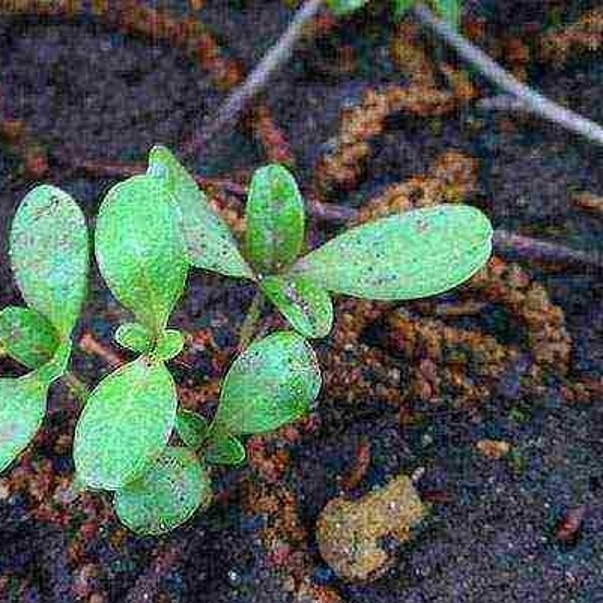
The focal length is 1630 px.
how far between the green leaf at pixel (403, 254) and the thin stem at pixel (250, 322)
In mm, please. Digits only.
18
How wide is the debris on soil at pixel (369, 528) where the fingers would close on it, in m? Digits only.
0.008
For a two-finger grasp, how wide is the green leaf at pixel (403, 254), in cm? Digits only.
0.8
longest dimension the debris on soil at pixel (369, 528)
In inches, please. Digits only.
0.4
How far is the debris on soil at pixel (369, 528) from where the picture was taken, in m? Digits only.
0.156
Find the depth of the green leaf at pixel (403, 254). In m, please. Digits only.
0.149
